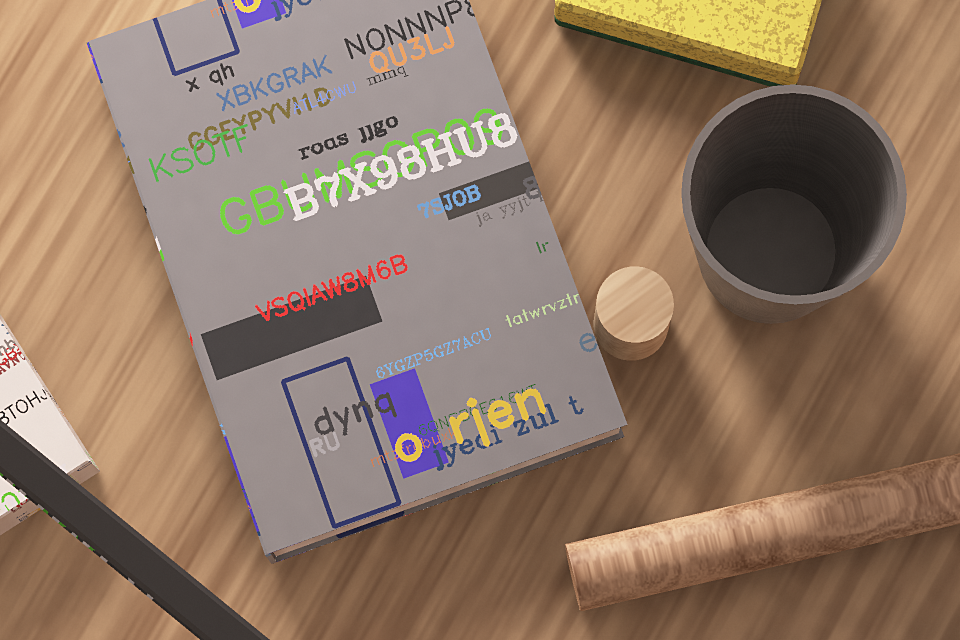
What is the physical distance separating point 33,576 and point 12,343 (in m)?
0.087

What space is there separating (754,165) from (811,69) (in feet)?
0.197

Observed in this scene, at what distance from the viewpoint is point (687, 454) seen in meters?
1.134

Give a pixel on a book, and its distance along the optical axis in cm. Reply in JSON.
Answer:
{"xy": [355, 255], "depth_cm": 111.6}

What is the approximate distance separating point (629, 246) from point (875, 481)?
0.128 meters

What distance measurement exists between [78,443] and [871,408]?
29.1cm

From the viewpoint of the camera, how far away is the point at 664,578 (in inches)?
43.44

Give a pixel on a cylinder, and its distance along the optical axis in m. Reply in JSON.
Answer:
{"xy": [633, 313], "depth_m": 1.105}

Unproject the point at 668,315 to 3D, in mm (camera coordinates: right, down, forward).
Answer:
(68, -2, 1104)

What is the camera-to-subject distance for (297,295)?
1114 mm

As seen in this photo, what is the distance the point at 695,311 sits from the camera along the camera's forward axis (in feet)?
3.752

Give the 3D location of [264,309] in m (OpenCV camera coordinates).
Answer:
(-0.078, -0.004, 1.113)

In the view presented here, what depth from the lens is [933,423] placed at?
1135 mm

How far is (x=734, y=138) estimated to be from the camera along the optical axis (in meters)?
1.082

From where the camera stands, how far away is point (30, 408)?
43.72 inches

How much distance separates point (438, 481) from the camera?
110.1cm
